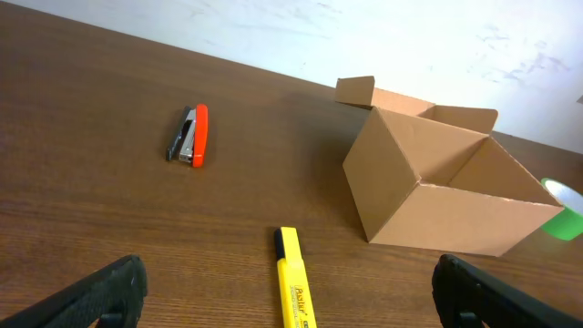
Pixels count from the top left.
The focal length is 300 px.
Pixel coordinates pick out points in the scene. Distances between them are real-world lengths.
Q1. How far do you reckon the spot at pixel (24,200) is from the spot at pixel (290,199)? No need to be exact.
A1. 0.24 meters

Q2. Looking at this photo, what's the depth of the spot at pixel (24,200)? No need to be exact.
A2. 0.24 meters

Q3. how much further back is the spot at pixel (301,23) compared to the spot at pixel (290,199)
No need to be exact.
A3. 0.21 meters

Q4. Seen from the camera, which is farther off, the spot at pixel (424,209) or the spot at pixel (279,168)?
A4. The spot at pixel (279,168)

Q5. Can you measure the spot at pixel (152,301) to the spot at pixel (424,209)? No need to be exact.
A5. 0.26 meters

